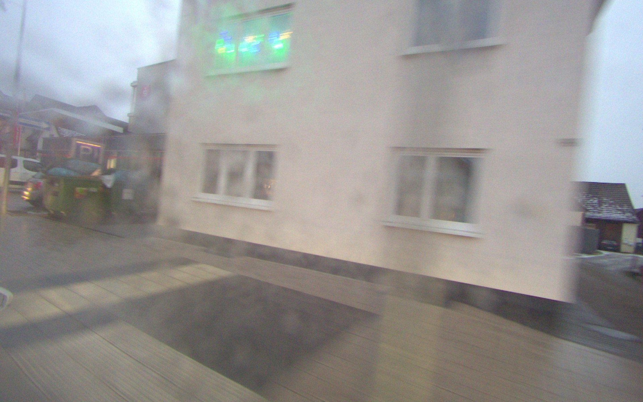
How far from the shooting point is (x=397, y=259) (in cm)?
546

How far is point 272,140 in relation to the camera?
6685 millimetres

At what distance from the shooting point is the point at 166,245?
7.42m

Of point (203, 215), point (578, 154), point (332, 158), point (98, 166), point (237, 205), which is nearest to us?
point (578, 154)

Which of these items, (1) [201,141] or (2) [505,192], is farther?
(1) [201,141]

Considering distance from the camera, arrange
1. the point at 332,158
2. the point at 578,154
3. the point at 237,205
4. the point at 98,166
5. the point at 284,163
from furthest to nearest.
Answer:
the point at 98,166 → the point at 237,205 → the point at 284,163 → the point at 332,158 → the point at 578,154

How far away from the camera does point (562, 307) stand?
4.42 m

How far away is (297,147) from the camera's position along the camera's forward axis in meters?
6.39

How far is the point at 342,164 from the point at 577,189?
346 cm

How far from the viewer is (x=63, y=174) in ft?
31.0

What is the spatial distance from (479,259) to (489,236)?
1.17ft

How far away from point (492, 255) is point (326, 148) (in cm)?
322

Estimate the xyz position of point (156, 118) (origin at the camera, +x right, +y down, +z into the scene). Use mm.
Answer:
(-14556, -7741, 28966)

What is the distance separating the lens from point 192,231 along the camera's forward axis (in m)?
7.58

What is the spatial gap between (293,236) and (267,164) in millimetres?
1685

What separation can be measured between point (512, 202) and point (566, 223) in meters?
0.69

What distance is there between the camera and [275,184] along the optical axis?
663 centimetres

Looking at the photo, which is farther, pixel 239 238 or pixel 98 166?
pixel 98 166

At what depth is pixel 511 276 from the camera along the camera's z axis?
470 centimetres

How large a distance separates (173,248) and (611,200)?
51.8m

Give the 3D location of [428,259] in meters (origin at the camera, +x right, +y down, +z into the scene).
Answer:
(1.66, 0.75, 5.20)

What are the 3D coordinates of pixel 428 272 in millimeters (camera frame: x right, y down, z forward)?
(1681, 955, 5248)

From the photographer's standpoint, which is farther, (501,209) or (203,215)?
(203,215)
